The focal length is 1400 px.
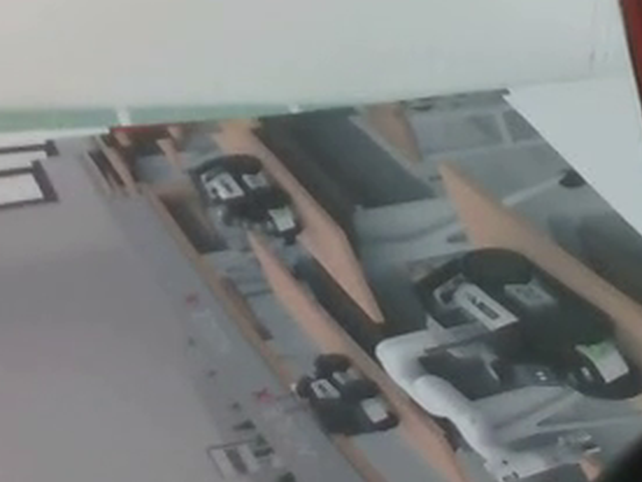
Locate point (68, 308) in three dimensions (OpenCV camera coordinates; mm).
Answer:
(-56, 15, 326)

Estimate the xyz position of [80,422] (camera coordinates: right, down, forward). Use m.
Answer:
(-0.048, 0.037, 0.293)

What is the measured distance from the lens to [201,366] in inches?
12.31

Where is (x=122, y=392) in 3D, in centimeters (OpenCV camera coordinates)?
(-4.1, 3.2, 30.2)

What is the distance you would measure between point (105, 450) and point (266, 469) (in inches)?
1.25

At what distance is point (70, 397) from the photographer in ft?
0.98

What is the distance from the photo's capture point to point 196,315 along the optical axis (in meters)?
0.33

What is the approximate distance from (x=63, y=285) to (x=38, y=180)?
0.05m

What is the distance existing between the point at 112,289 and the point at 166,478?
0.216 ft

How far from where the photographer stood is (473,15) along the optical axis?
455 millimetres

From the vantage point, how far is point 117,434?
291 millimetres

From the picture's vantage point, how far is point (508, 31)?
46.1cm

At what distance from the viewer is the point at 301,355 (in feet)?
1.05

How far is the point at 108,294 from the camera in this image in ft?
1.09

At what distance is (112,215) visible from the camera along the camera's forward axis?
36.1 centimetres
